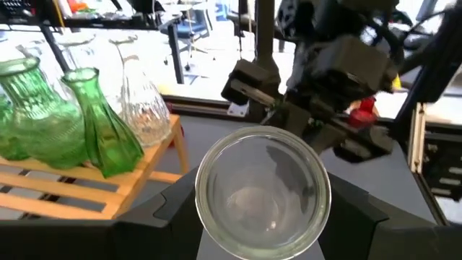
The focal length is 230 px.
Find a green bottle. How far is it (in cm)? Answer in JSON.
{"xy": [11, 151], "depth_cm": 30.8}
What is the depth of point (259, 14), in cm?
49.6
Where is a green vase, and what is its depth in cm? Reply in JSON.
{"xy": [114, 150], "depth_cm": 27.6}
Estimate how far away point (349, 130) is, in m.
0.228
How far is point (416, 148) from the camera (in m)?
0.520
